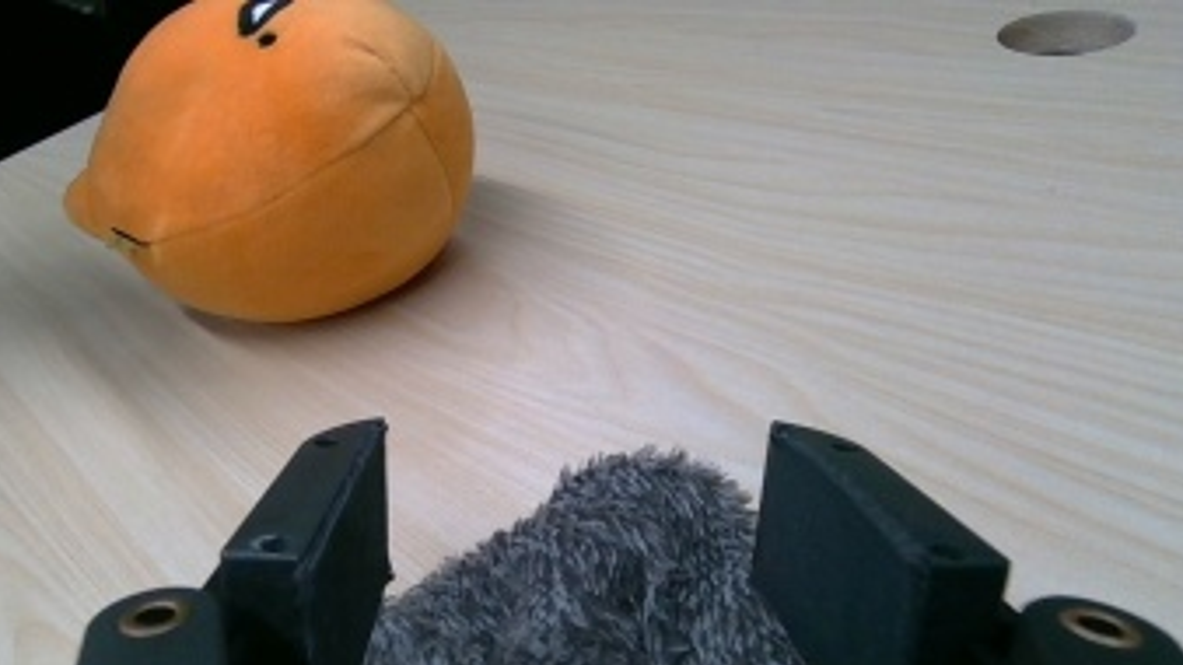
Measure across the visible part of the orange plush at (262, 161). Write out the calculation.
True size ~ 13.1 cm
Edges: (89, 161), (470, 161)
Apparent size = 470 - 89 = 381 px
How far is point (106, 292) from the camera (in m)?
0.348
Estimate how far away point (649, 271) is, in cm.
26.7
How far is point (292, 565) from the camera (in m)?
0.069
